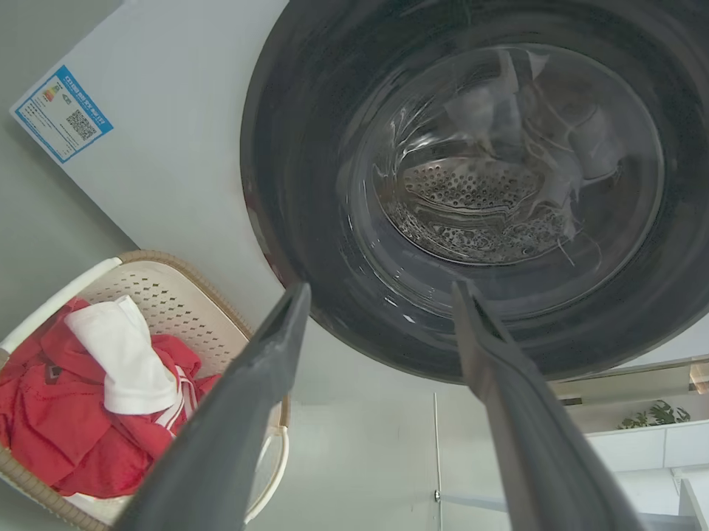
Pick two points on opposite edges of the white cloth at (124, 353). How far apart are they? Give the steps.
Physical size ≈ 13.1 cm
Endpoints: (101, 302), (152, 412)
Size in pixels = √((152 - 101)² + (412 - 302)²) = 121 px
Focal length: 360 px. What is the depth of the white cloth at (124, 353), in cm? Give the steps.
Distance = focal length × physical size / size in pixels = 360 × 13.1 / 121 = 39.0 cm
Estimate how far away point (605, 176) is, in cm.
32.2
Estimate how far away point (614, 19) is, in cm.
23.0
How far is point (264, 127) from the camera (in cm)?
30.5
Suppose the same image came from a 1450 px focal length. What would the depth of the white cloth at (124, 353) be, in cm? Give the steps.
Distance = focal length × physical size / size in pixels = 1450 × 13.1 / 121 = 157.0 cm
